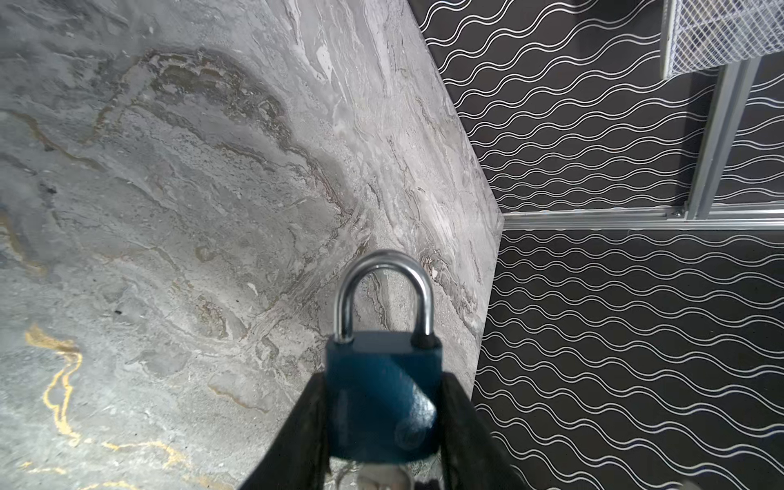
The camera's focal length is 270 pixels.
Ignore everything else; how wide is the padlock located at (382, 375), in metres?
Probably around 0.036 metres.

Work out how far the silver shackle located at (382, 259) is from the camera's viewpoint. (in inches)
I'd say 3.5 inches.

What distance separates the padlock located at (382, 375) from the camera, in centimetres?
That's 8.3 centimetres.

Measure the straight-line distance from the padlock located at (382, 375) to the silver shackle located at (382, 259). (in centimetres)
~3.3 centimetres

